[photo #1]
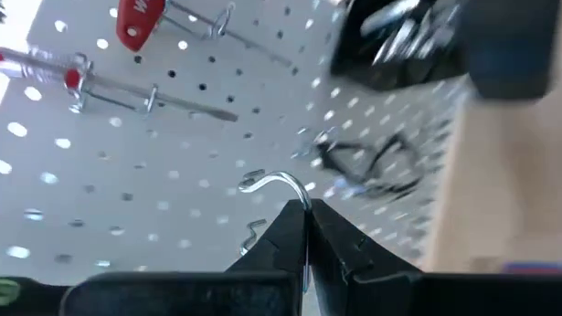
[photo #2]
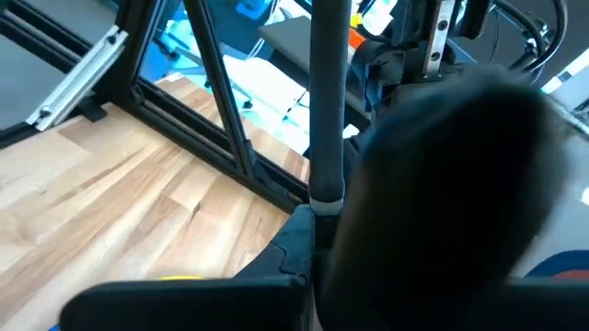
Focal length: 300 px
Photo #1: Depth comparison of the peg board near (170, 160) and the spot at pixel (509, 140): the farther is the spot at pixel (509, 140).
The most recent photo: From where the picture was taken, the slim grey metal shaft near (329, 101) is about 3.5 inches away.
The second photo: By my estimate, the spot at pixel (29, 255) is 9.8 inches from the camera.
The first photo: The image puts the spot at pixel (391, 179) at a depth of 13.3 inches.
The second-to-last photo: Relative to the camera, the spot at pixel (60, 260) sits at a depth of 7.5 inches.
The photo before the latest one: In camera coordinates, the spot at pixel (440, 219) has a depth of 14.5 inches.
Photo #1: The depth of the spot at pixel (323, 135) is 11.3 inches.
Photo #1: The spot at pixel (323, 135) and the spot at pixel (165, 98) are 5.7 inches apart.
